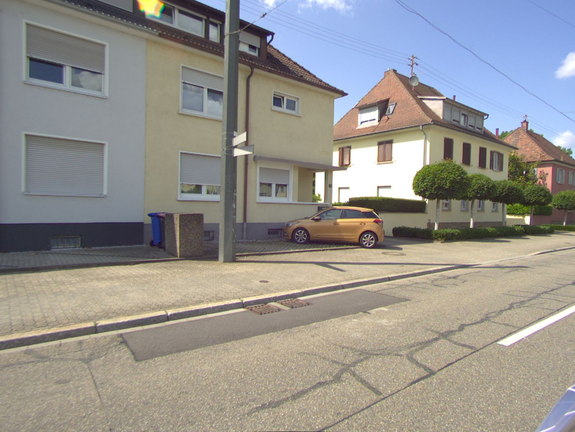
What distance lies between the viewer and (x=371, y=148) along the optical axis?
25761 mm

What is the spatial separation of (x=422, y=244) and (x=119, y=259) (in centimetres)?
1186

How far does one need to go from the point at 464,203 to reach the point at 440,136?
218 inches

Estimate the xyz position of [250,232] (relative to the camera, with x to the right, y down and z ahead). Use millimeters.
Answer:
(-1471, 607, 14287)

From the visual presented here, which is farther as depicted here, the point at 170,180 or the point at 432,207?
the point at 432,207

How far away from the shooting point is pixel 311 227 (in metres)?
13.6

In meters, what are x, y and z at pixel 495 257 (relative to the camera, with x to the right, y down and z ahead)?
(7.24, 1.40, 12.34)

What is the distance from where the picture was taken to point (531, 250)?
14.4 meters

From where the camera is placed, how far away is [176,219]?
946 centimetres

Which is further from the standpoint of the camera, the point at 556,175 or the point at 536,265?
the point at 556,175

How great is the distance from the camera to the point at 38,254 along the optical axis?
909cm

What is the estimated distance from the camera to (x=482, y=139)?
2604 cm

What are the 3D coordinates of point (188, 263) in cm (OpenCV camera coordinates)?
(-242, 112, 880)

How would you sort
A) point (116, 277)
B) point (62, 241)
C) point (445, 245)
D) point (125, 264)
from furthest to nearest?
1. point (445, 245)
2. point (62, 241)
3. point (125, 264)
4. point (116, 277)

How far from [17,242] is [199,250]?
4.91 meters

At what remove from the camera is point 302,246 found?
497 inches

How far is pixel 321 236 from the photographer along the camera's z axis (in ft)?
44.5

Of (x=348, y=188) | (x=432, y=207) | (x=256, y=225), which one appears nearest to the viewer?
(x=256, y=225)

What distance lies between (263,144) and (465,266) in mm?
8540

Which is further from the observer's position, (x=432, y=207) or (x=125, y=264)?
(x=432, y=207)

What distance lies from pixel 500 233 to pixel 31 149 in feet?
73.1

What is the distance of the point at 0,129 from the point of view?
9.39 meters

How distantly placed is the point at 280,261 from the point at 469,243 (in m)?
11.0
